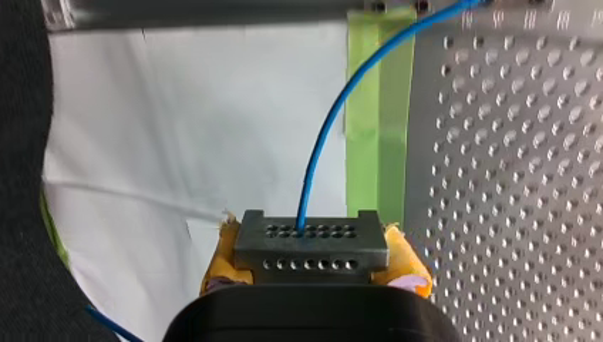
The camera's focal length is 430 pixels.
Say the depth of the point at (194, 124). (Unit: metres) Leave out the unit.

0.408

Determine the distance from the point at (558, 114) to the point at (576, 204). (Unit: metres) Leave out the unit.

0.072

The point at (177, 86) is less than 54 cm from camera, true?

Yes

